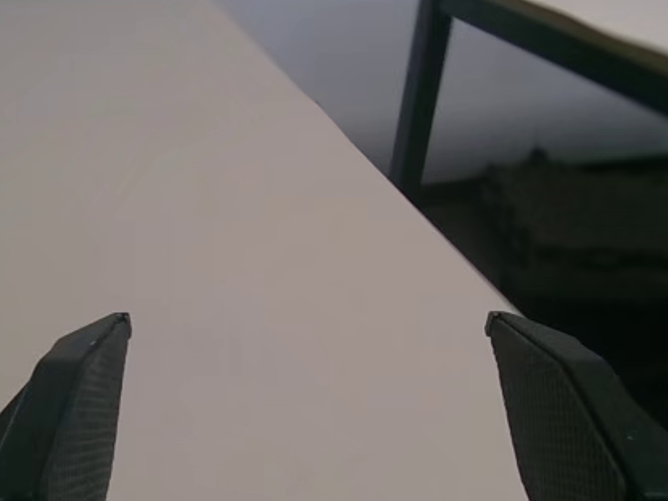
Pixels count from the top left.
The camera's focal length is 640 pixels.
Q1. I'm trying to figure out how much farther back the spot at (372, 474) is than the spot at (45, 488). Any idea, in centimetres? A rough figure will do.
A1. The spot at (372, 474) is more remote from the camera than the spot at (45, 488) by 15 centimeters.

Q2. How much distance separates the camera from the spot at (573, 276), in centimetres? A rough figure will do.
A2. Along the camera's viewing axis, the spot at (573, 276) is 117 centimeters out.

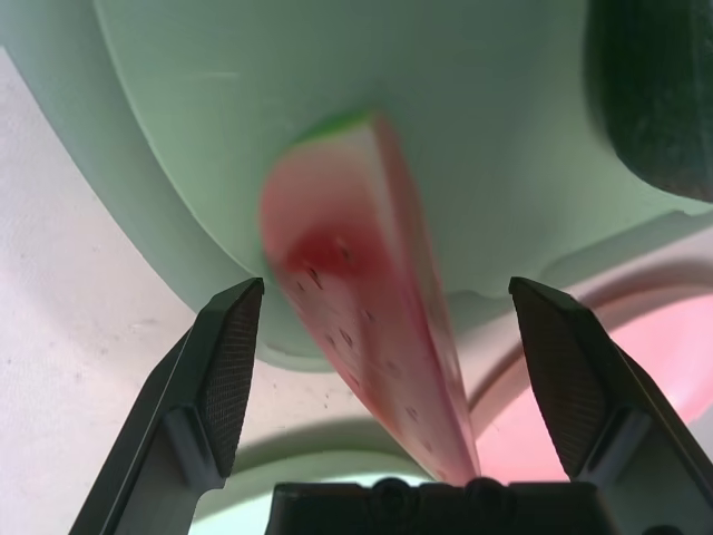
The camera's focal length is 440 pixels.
Q3. How much distance separates the camera from the spot at (486, 348), in centimetres? A rough figure will do.
A3. Along the camera's viewing axis, the spot at (486, 348) is 20 centimeters out.

